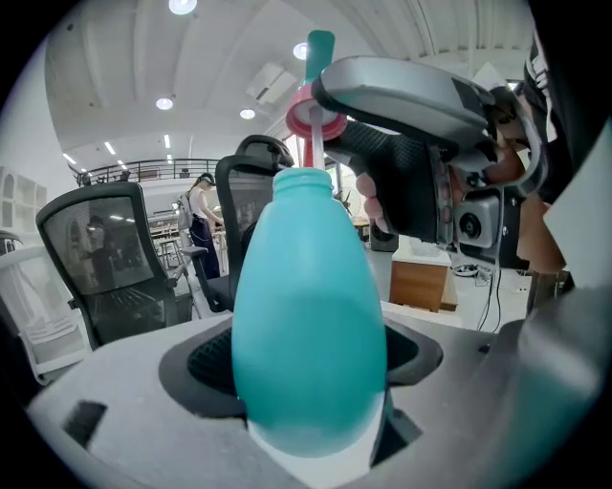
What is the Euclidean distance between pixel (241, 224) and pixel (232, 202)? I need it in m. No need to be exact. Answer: 0.10m.
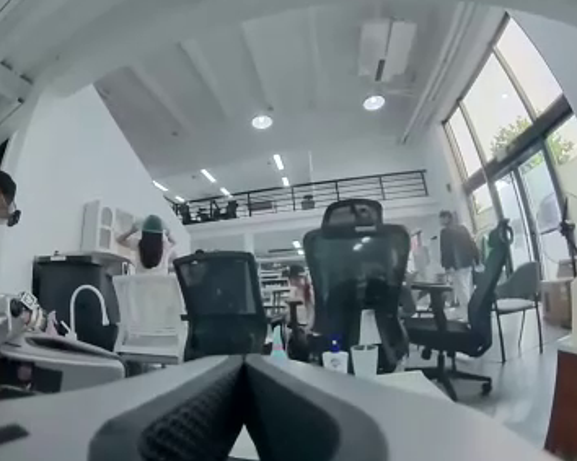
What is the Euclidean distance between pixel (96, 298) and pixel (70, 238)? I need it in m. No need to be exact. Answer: 1.55m.
